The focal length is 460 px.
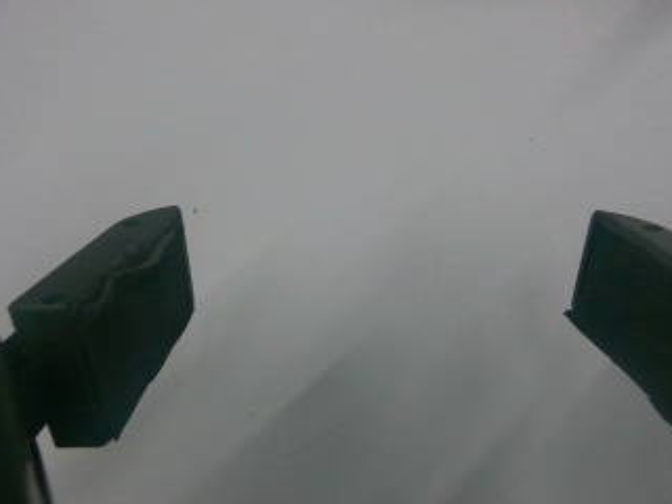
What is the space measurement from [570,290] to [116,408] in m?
0.11

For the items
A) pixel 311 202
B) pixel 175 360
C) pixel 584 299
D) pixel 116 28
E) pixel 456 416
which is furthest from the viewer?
pixel 116 28

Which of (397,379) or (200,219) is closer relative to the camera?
(397,379)

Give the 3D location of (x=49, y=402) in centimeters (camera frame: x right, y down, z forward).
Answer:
(-4.1, 2.2, 6.7)

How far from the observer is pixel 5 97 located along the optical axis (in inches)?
9.02

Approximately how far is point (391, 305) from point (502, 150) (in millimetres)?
73

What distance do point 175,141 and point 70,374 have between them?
0.14 meters

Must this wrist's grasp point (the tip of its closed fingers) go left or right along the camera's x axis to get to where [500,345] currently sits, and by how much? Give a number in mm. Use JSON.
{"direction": "right", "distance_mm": 35}

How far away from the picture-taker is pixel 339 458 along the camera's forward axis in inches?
4.29

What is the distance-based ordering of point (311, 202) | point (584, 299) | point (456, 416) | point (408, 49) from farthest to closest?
1. point (408, 49)
2. point (311, 202)
3. point (456, 416)
4. point (584, 299)

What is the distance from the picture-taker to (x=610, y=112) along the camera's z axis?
162mm

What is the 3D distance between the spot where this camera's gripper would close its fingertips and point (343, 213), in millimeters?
47

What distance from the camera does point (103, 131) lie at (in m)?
0.20

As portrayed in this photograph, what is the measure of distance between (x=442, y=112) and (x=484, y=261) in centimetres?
7.0

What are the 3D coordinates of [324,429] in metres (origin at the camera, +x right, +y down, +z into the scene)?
(-0.003, 0.044, 0.113)

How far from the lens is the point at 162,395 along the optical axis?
0.411 feet

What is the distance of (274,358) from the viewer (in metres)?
0.13

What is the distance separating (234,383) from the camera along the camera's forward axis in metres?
0.12

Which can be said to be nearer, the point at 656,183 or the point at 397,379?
the point at 397,379

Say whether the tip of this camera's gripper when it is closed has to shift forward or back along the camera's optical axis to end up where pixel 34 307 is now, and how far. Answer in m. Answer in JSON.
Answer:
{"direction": "back", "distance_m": 0.043}

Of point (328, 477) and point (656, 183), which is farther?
point (656, 183)

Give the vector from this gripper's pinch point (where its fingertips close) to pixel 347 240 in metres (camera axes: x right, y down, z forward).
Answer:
(-0.005, 0.001, 0.039)

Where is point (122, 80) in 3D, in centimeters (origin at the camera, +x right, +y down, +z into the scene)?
(-10.3, -8.3, 22.3)

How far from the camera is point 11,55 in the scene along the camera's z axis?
0.835ft

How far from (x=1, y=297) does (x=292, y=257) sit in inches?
3.88

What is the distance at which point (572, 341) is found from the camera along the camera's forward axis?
0.12m
